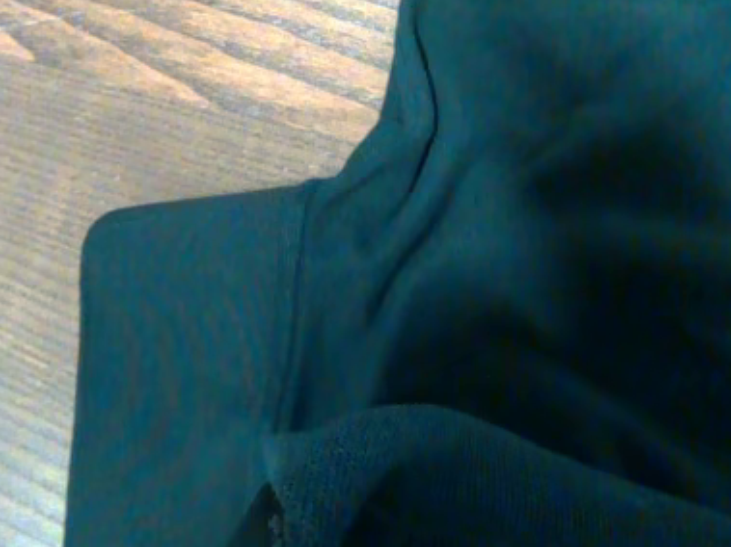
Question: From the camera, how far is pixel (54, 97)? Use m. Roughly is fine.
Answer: About 0.22 m from the camera.

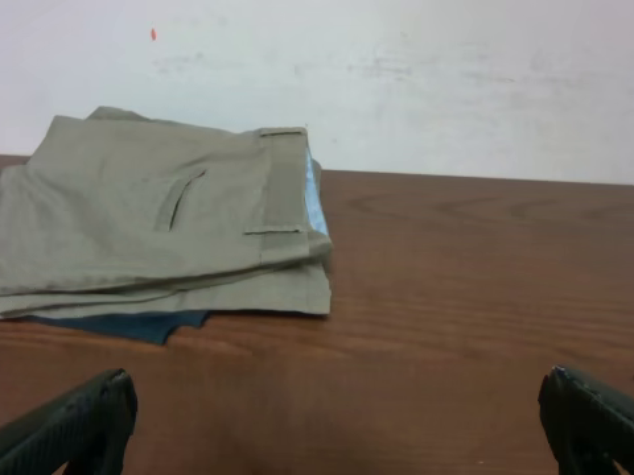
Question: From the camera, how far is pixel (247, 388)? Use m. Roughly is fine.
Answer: About 0.29 m from the camera.

